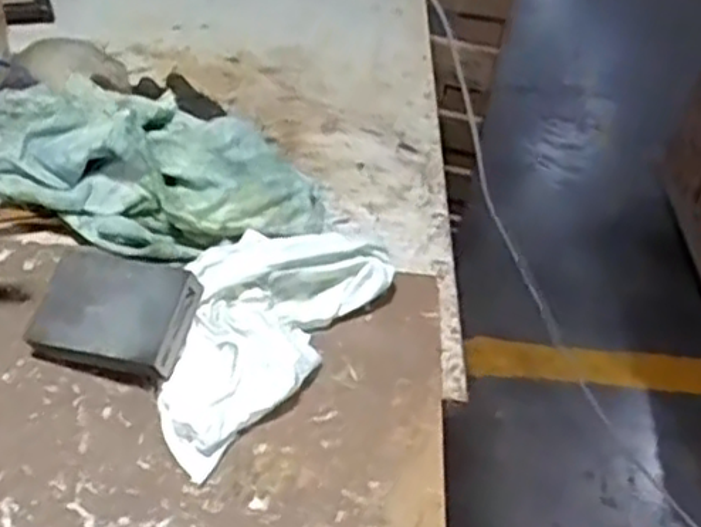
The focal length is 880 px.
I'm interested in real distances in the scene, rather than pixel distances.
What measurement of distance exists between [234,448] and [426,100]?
1.772 ft

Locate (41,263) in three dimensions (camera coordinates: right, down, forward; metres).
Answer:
(-0.238, 0.000, 0.676)

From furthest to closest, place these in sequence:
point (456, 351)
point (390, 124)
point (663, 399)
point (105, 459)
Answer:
point (663, 399), point (390, 124), point (456, 351), point (105, 459)

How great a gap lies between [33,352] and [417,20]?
0.754 meters

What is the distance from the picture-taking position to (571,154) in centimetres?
272.0

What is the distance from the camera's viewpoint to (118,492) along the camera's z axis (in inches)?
20.49

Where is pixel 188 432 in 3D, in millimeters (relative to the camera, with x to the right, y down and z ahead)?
(-101, 105, 542)

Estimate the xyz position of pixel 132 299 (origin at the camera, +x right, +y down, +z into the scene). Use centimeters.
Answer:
(-14.7, 2.4, 59.0)

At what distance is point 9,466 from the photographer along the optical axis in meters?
0.531

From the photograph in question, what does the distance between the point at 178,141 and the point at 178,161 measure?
0.016 metres

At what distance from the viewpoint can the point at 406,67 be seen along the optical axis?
40.04 inches

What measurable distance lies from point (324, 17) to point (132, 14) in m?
0.258

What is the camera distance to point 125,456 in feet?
1.770

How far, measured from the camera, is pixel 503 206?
100.76 inches

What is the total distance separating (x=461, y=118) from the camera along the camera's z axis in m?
1.615

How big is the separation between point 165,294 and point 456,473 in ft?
3.963

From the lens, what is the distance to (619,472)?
1721 millimetres

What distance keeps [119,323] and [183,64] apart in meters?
0.521

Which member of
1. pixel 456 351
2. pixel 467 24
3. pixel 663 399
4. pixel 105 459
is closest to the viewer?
pixel 105 459

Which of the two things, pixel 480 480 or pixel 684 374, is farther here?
pixel 684 374

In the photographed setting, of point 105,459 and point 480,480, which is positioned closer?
point 105,459

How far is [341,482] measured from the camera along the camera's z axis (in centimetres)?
53.8
